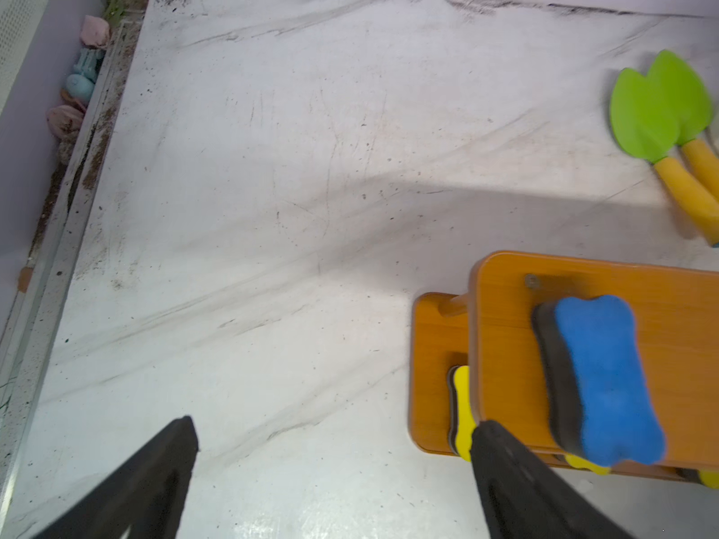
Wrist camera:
The extra depth of pixel (x=150, y=283) over pixel (x=694, y=284) is 0.113 meters.
The real-world distance between pixel (x=299, y=99) and pixel (x=150, y=283) is approximately 0.257 meters.
Pixel (x=8, y=474) has a depth from the camera of 0.254 meters.
Of pixel (x=391, y=487) and pixel (x=299, y=99), the camera is farther from pixel (x=299, y=99).
The scene depth at pixel (x=683, y=441) is 0.165 meters.
Measured from the camera, pixel (x=192, y=267) is 0.303 meters away.
